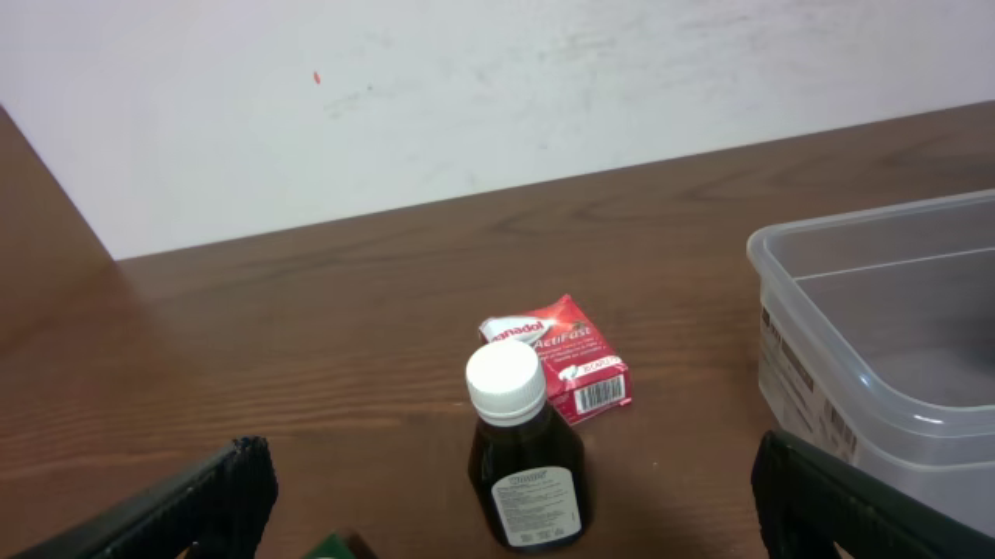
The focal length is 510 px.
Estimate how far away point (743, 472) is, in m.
0.26
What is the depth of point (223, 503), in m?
0.08
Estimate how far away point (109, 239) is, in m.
0.66
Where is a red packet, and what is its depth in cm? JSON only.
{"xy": [588, 385], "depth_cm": 29.2}
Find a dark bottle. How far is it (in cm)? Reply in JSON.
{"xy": [526, 455], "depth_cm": 20.6}
